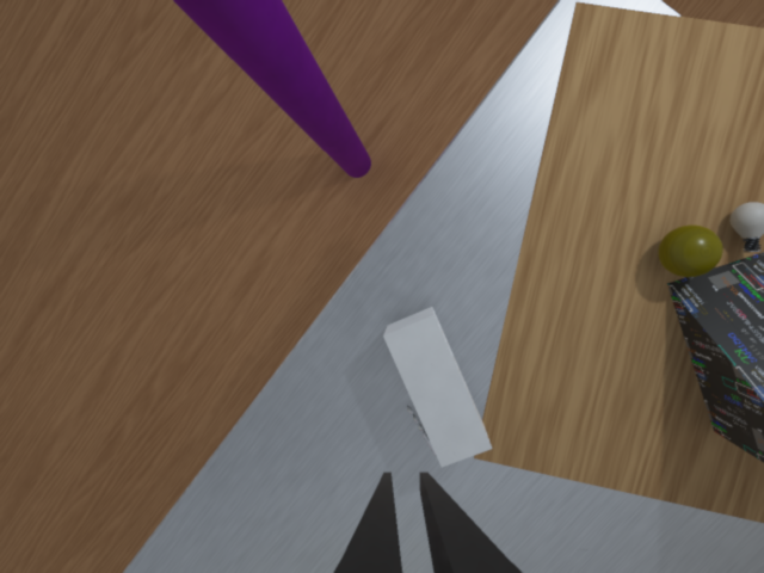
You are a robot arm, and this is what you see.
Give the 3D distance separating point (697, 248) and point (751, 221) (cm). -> 5.8
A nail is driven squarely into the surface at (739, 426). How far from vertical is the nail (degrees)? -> 90
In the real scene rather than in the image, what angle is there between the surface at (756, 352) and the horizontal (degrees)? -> 43
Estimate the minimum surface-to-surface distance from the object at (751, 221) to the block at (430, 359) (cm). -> 25.6
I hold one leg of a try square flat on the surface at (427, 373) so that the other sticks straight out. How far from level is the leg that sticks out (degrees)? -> 90
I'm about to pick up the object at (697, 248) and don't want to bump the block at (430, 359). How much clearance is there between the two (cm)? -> 19.0
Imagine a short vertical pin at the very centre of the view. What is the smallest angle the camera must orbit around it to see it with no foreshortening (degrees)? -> 82
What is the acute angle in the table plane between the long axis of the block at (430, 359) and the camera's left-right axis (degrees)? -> 66
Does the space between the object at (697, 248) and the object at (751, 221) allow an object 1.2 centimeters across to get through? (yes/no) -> Yes.
